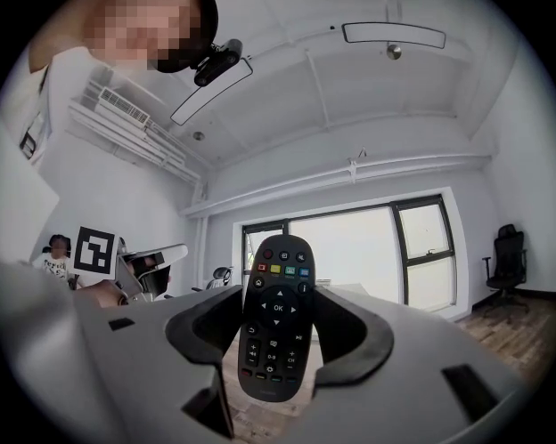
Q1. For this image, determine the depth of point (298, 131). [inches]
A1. The camera is 82.3 in from point (298, 131).

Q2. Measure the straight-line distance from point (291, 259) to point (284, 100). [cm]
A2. Approximately 235.2 cm.

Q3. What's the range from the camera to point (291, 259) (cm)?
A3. Maybe 11.1 cm.

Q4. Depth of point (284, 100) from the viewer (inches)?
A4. Point (284, 100) sits about 62.5 in away.

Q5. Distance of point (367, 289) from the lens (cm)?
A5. It's about 153.2 cm away.

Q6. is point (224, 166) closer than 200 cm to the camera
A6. no

